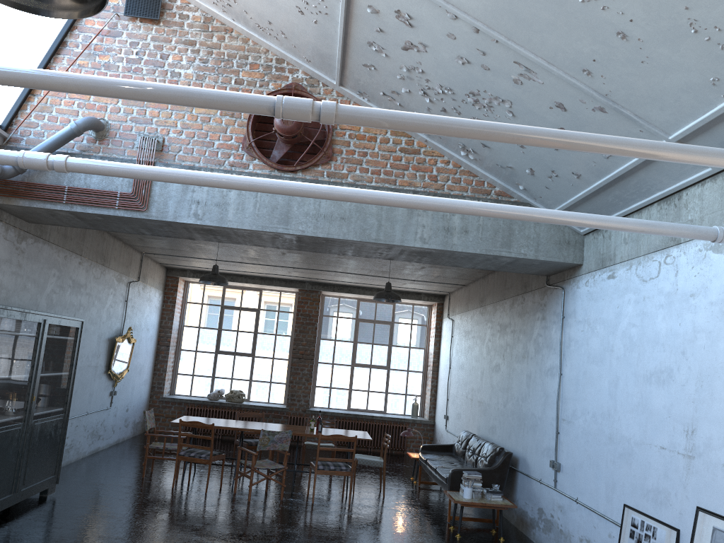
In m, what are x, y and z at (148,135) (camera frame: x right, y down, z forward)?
(-2.47, -1.58, 7.26)

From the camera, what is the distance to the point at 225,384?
620 inches

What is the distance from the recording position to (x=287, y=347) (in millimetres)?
15974

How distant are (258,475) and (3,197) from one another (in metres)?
6.09

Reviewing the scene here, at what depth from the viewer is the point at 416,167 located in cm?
746

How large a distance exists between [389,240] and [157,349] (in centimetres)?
962

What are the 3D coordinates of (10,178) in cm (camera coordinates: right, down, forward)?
(-393, -104, 700)

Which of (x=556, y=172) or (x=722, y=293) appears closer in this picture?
(x=722, y=293)

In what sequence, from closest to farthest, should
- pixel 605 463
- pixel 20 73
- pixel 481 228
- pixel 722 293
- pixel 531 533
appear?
pixel 20 73, pixel 722 293, pixel 605 463, pixel 481 228, pixel 531 533

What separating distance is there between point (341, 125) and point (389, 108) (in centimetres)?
63

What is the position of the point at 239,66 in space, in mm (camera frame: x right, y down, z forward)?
(-1463, -2441, 7477)

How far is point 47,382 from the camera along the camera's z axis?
7.73 meters

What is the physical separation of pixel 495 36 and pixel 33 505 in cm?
732

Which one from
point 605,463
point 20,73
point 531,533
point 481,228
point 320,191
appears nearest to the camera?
point 20,73

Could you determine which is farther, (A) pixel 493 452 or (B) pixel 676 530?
(A) pixel 493 452

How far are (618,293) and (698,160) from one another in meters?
3.82

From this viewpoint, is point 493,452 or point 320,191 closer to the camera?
point 320,191

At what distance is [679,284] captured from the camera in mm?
5308

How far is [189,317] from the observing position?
15.9 m

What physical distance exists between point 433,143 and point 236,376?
1020 centimetres

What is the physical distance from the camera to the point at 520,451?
8.84 m

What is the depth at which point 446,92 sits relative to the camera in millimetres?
6162

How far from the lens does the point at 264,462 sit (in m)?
9.30
